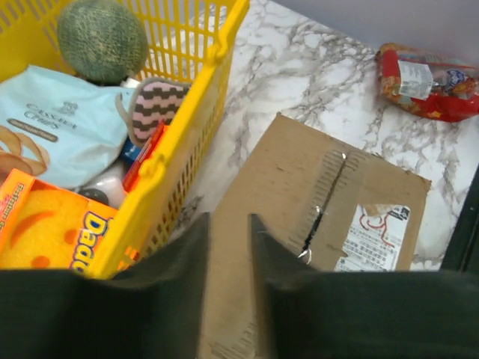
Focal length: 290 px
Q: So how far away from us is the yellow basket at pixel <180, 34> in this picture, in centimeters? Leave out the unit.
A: 45.8
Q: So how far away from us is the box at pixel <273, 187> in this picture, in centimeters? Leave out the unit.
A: 29.8
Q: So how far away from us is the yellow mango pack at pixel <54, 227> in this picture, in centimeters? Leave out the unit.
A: 27.3
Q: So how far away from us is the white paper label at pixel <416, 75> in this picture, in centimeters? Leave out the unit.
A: 57.1
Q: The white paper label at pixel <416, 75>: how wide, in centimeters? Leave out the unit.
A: 6.3
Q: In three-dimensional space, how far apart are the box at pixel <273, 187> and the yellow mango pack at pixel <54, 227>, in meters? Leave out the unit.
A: 0.213
